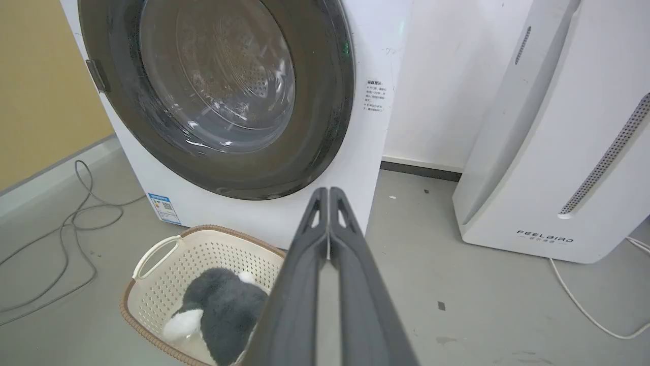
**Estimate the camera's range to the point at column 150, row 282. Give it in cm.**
Its depth is about 49.2 centimeters.

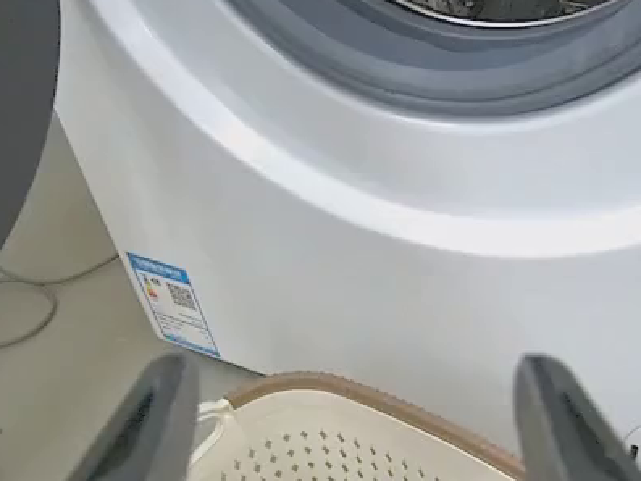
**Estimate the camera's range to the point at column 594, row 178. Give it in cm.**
Its depth is about 41.9 centimeters.

